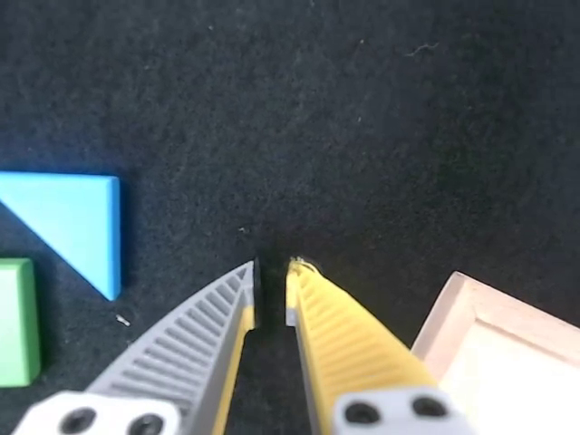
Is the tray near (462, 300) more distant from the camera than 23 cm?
nope
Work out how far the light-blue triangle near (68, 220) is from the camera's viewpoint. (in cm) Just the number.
11.0
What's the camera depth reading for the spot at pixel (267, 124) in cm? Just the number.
12.0
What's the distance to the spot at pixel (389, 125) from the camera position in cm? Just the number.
12.3
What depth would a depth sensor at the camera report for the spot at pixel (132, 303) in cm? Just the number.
12.3
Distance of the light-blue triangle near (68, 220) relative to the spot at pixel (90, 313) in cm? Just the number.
3.0
